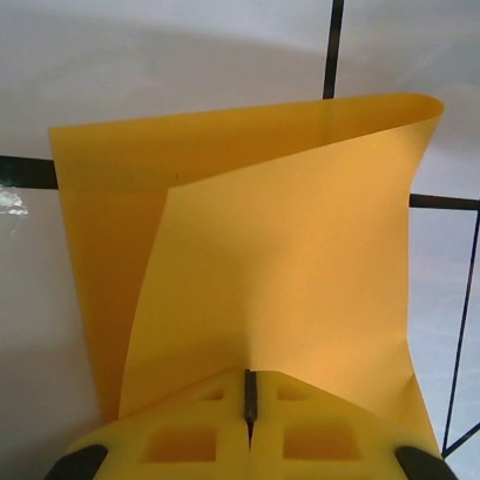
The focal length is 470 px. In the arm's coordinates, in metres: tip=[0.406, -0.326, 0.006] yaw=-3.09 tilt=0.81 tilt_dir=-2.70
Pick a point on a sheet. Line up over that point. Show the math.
Sheet: pixel (269, 269)
Where the gripper would land: (238, 387)
Error right in the image ~ 0.007 m
Error up in the image ~ 0.025 m
Image right, in the arm's axes = (cos(yaw), sin(yaw)) = (cos(-3.09), sin(-3.09)) = (-0.999, -0.052)
Image up, in the arm's axes = (-sin(yaw), cos(yaw)) = (0.052, -0.999)
Move = error right * image right + error up * image up = 0.007 * (-0.999, -0.052) + 0.025 * (0.052, -0.999) = (-0.006, -0.025) m
Target = tip + move = (0.406, -0.326) + (-0.006, -0.025) = (0.400, -0.351) m
Distance to move = sqrt((-0.006)**2 + (-0.025)**2) = 0.026 m
Lined up already (within 0.02 m)? 0.026 >= 0.02, so no
